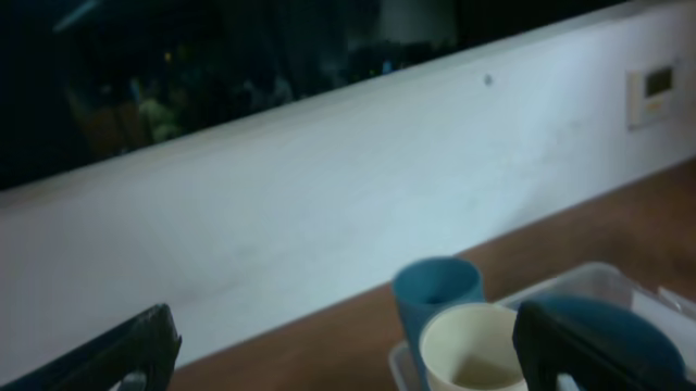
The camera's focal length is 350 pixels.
Along the gripper's pointing direction, the blue cup at (438,282) lies ahead of the fingertips by 0.244 metres.
In the photo, the blue cup at (438,282) is found to the right of the gripper.
